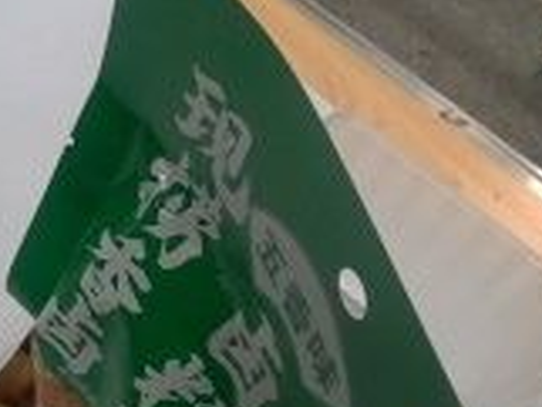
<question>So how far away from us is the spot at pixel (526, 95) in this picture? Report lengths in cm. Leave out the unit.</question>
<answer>140.9</answer>
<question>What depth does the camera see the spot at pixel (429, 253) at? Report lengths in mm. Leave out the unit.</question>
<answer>310</answer>
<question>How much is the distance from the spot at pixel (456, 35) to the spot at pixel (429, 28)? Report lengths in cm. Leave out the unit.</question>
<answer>5.4</answer>
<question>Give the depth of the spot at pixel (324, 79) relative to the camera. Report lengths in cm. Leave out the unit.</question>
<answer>45.4</answer>
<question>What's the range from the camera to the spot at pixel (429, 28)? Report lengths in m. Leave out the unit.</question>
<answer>1.449</answer>
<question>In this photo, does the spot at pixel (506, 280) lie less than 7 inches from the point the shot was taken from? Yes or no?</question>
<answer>No</answer>
